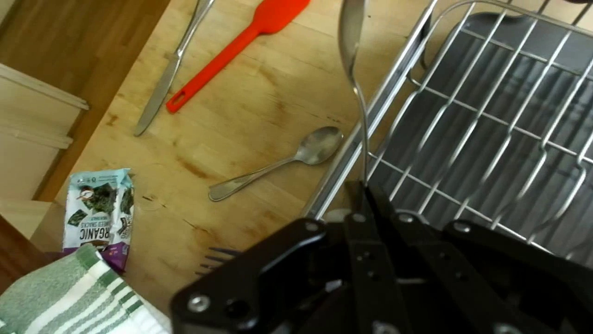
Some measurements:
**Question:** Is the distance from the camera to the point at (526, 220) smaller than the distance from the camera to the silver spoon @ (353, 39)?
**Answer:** no

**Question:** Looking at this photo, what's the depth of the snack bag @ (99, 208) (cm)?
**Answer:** 45.4

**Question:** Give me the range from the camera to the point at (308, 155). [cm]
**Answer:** 41.9

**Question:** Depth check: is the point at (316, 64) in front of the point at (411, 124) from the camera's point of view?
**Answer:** no

